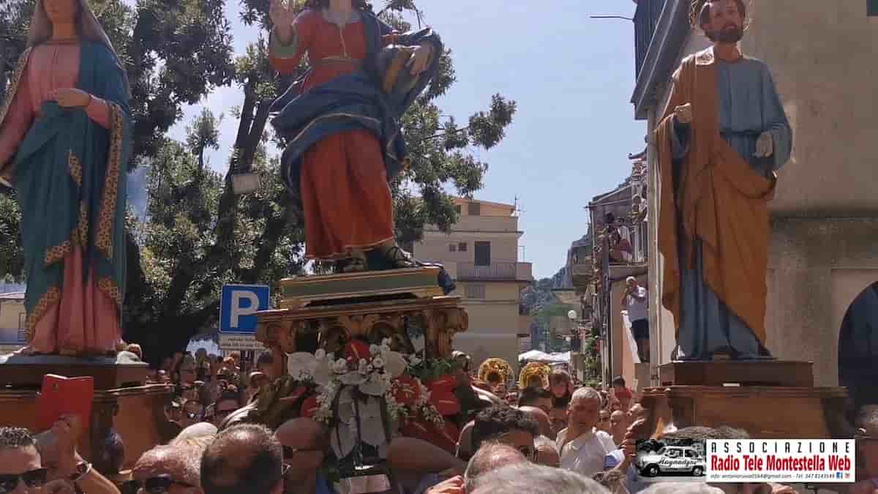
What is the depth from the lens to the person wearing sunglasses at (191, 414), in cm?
863.3
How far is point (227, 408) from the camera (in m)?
7.48
